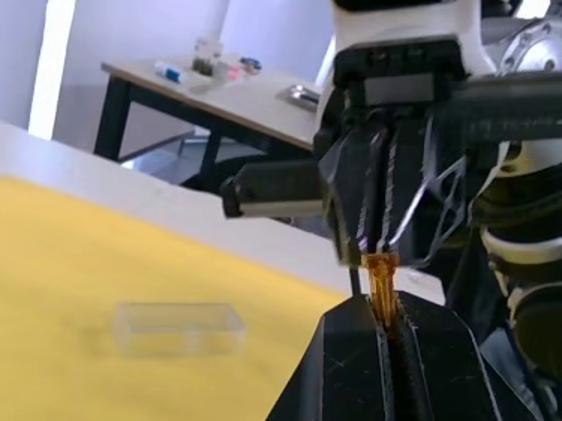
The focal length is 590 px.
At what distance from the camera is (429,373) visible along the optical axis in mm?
67

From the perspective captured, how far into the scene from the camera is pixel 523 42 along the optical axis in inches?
10.27

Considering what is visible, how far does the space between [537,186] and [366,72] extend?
0.527ft

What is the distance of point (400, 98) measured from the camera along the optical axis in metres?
0.159

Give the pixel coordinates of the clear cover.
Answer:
(177, 328)

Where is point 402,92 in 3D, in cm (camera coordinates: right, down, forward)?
(3.3, -3.2, 16.0)

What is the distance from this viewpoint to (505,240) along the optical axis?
31.2 cm

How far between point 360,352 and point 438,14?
0.130 metres

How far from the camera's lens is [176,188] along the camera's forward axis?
0.788 meters

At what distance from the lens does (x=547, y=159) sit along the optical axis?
0.910ft

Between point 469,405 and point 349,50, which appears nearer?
point 469,405

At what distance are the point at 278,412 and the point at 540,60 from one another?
246 mm

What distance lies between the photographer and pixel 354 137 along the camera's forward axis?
145mm

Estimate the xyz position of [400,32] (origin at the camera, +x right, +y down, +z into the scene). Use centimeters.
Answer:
(3.5, -5.3, 17.7)

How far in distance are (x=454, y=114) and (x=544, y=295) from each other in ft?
0.654

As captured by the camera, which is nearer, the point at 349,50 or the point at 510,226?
the point at 349,50

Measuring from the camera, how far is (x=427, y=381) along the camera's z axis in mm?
66

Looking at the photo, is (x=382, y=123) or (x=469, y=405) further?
(x=382, y=123)
